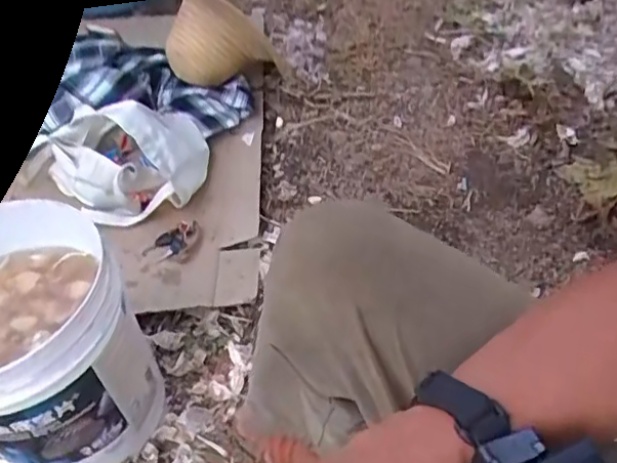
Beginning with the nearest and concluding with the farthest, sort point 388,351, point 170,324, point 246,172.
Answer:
1. point 388,351
2. point 170,324
3. point 246,172

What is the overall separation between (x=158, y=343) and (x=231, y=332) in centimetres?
11.8

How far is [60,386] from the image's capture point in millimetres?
682

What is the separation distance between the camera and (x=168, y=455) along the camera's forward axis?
2.880 feet

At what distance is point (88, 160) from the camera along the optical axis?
1.20 meters

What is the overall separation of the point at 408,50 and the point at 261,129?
525 mm

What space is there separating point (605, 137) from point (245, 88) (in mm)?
854

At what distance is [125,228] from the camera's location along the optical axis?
3.931 ft

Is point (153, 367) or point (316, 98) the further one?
point (316, 98)

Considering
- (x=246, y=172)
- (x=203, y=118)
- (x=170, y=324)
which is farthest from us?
(x=203, y=118)

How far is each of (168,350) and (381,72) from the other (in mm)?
941

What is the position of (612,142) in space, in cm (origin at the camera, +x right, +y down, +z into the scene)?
(70.7, -20.6, 143.5)

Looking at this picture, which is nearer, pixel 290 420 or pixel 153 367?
pixel 290 420

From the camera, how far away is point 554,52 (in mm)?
1710

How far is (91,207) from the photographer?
3.982ft

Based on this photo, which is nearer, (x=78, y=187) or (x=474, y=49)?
(x=78, y=187)

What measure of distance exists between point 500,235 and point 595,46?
0.99 metres

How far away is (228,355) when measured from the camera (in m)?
0.98

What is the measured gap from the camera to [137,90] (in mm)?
1319

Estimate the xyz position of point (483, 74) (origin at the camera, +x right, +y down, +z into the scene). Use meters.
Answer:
(0.457, -0.411, 1.612)

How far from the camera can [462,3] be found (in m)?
1.71

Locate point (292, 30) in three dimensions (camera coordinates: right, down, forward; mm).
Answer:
(-43, -545, 1669)

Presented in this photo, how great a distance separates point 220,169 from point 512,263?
0.61m
